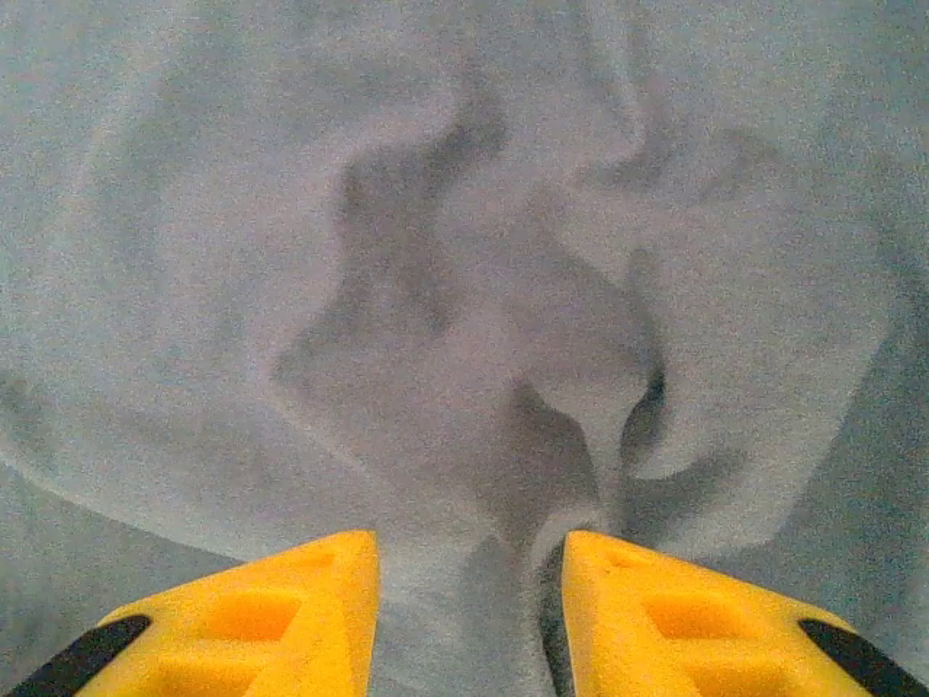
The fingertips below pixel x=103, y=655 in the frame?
No.
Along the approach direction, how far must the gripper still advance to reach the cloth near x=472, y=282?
Approx. 7.5cm.
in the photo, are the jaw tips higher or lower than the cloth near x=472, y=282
Lower.
